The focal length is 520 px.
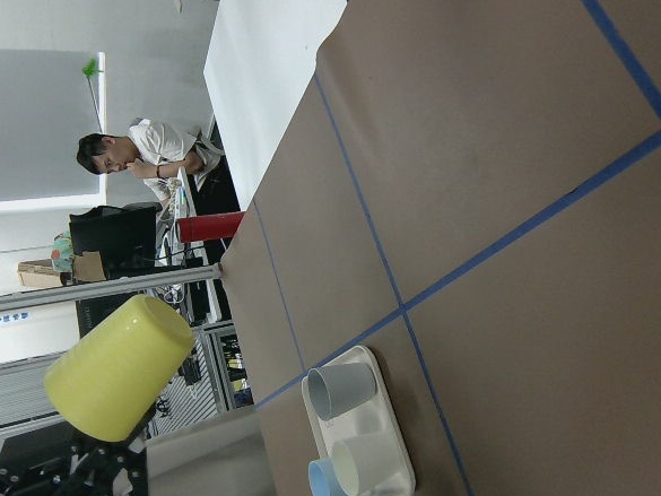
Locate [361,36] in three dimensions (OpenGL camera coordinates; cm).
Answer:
(4.0, 28.0, -68.5)

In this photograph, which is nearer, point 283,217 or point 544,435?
point 544,435

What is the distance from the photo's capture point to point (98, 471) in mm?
396

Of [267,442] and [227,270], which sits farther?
[227,270]

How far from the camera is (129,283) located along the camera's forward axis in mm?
1352

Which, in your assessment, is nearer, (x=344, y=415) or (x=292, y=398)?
(x=344, y=415)

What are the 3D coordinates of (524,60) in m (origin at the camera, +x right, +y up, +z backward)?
(0.174, 0.168, -0.462)

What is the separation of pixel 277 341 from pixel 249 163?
0.556 metres

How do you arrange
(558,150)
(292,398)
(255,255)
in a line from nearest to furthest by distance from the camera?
(558,150) → (292,398) → (255,255)

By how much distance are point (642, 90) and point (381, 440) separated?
55.0cm

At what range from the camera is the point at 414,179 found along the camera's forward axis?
0.629 meters

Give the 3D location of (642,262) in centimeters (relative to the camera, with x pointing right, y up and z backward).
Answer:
(23.8, -1.1, -39.5)

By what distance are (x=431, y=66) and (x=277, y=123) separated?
0.719m

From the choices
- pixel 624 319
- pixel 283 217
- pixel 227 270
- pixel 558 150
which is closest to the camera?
pixel 624 319

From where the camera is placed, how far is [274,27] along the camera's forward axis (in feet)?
3.896

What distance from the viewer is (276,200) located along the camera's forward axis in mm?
1037

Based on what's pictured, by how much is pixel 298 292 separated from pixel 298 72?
468mm

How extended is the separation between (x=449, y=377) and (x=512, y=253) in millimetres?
192

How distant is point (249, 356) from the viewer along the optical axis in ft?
4.438

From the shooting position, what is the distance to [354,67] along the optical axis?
2.336ft

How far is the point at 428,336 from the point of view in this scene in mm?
650

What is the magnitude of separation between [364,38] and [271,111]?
0.614m

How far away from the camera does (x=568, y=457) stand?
0.483 meters
